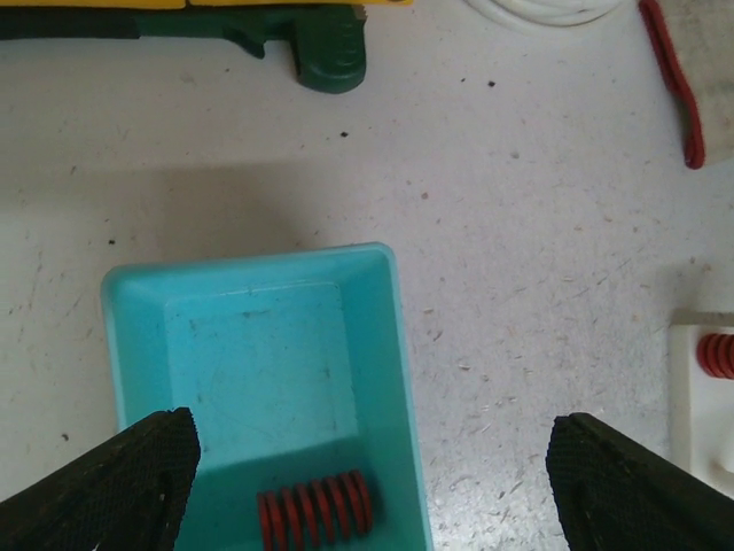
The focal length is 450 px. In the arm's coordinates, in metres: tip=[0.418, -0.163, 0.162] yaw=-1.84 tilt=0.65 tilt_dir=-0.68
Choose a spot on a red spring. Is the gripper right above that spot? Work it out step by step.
Red spring: pixel (304, 507)
Where the gripper would land: (297, 384)
Error right in the picture ≈ 0.002 m
Error up in the picture ≈ -0.055 m
Picture right, in the arm's axes = (cos(yaw), sin(yaw)) = (cos(-1.84), sin(-1.84)) = (-0.266, -0.964)
Picture up, in the arm's axes = (-sin(yaw), cos(yaw)) = (0.964, -0.266)
Move = error right × picture right + error up × picture up = 0.002 × (-0.266, -0.964) + (-0.055) × (0.964, -0.266) = (-0.054, 0.013) m
Goal = tip + move = (0.418, -0.163) + (-0.054, 0.013) = (0.364, -0.150) m
Length of the move = √((-0.054)² + 0.013²) = 0.056 m
Lined up (within 0.02 m)? 0.056 ≥ 0.02, so no
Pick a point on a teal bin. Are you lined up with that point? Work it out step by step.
Teal bin: pixel (281, 349)
Where the gripper would land: (297, 384)
Error right in the picture ≈ -0.008 m
Error up in the picture ≈ 0.018 m
Picture right, in the arm's axes = (cos(yaw), sin(yaw)) = (cos(-1.84), sin(-1.84)) = (-0.266, -0.964)
Picture up, in the arm's axes = (-sin(yaw), cos(yaw)) = (0.964, -0.266)
Move = error right × picture right + error up × picture up = -0.008 × (-0.266, -0.964) + 0.018 × (0.964, -0.266) = (0.019, 0.003) m
Goal = tip + move = (0.418, -0.163) + (0.019, 0.003) = (0.437, -0.160) m
Length of the move = √(0.019² + 0.003²) = 0.019 m
Lined up (within 0.02 m)? 0.019 < 0.02, so yes
